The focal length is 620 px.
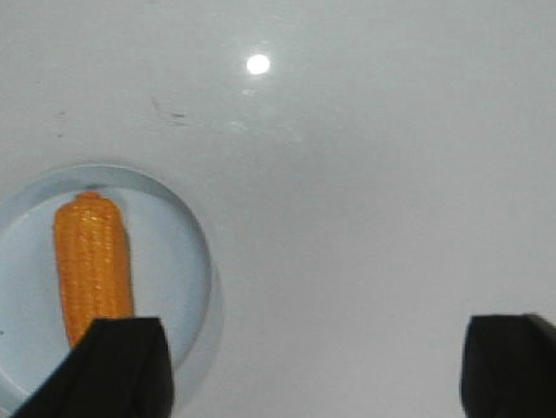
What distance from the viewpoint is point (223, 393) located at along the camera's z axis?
439mm

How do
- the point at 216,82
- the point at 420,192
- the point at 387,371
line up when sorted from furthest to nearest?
the point at 216,82 > the point at 420,192 > the point at 387,371

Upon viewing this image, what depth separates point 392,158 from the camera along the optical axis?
1.552 ft

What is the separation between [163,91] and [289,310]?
0.655 ft

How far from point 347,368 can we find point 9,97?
0.336m

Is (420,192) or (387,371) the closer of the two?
(387,371)

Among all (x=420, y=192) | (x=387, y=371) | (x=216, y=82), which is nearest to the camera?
(x=387, y=371)

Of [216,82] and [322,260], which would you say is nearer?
[322,260]

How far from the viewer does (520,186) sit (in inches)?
18.17

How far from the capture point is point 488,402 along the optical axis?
9.6 centimetres

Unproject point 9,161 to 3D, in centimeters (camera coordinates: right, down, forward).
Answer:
(-20.7, -3.7, 49.0)

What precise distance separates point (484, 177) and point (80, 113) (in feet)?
1.044

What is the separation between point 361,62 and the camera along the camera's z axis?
494 mm

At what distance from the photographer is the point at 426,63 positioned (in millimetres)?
490

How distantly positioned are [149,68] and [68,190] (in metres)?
0.115

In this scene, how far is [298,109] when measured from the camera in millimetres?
487

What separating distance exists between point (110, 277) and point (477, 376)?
0.355 meters

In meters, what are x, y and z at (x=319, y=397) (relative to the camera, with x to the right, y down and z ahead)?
(0.029, 0.130, 0.434)

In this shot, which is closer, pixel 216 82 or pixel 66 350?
pixel 66 350

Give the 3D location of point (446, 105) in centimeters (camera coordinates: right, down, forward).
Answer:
(13.2, -8.1, 48.1)

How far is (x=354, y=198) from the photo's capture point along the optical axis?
1.532 ft

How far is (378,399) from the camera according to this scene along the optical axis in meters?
0.431

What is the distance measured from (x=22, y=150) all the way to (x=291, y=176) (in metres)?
0.211
